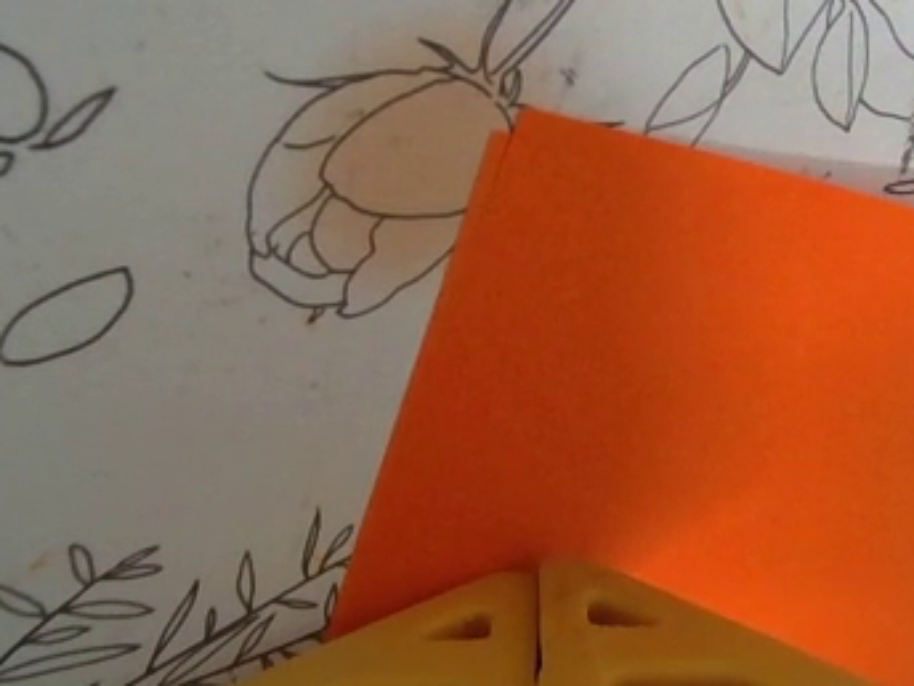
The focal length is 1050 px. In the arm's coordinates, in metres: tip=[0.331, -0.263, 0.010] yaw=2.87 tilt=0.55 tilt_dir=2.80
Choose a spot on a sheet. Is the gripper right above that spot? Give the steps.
Sheet: pixel (742, 389)
Going straight down, the gripper lands at: (530, 608)
Offset right in the picture ~ 0.022 m
Offset up in the picture ~ 0.018 m
Picture right, in the arm's axes = (cos(yaw), sin(yaw)) = (cos(2.87), sin(2.87)) = (-0.963, 0.268)
Picture up, in the arm's axes = (-sin(yaw), cos(yaw)) = (-0.268, -0.963)
Move = offset right * picture right + offset up * picture up = 0.022 * (-0.963, 0.268) + 0.018 * (-0.268, -0.963) = (-0.026, -0.011) m
Goal = tip + move = (0.331, -0.263) + (-0.026, -0.011) = (0.305, -0.274) m
Distance to move = sqrt((-0.026)**2 + (-0.011)**2) = 0.028 m
Lined up (within 0.02 m)? 0.028 >= 0.02, so no
